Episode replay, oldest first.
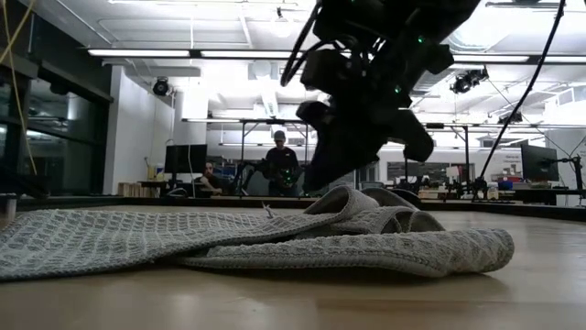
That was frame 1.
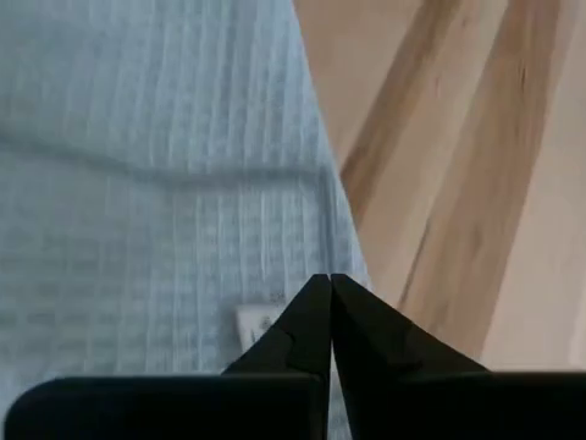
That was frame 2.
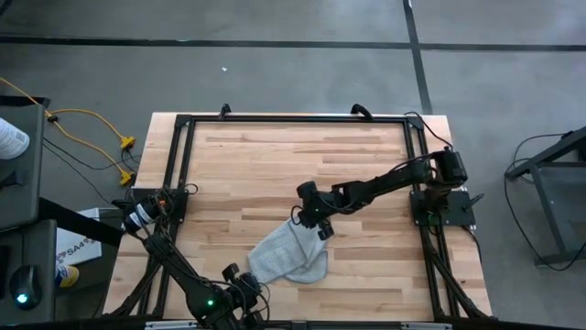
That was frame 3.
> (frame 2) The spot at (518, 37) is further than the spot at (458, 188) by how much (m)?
Around 0.035 m
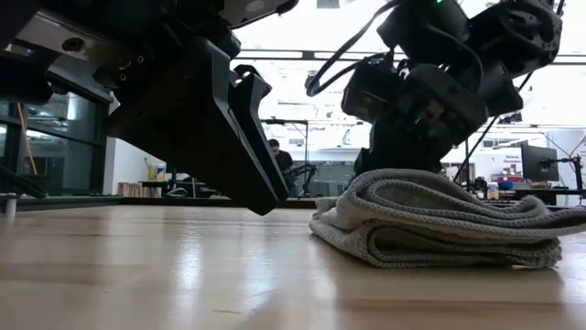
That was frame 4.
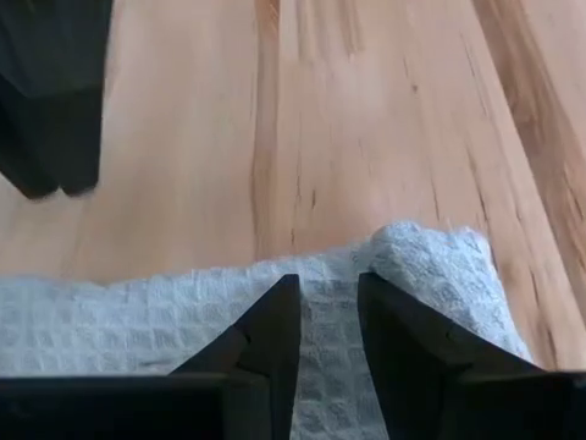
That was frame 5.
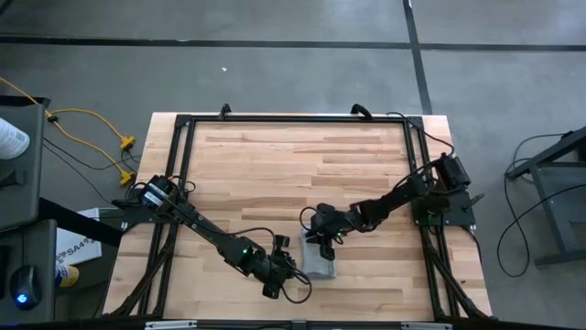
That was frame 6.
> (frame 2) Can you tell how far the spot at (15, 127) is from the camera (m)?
Around 0.128 m
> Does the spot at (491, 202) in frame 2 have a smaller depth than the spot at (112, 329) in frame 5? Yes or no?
No
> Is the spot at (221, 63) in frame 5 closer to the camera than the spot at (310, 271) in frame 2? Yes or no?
No
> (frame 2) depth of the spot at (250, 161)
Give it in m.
Around 0.147 m
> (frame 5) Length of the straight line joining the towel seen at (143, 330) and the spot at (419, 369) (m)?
Around 0.085 m
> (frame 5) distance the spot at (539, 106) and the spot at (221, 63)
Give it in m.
Around 0.151 m
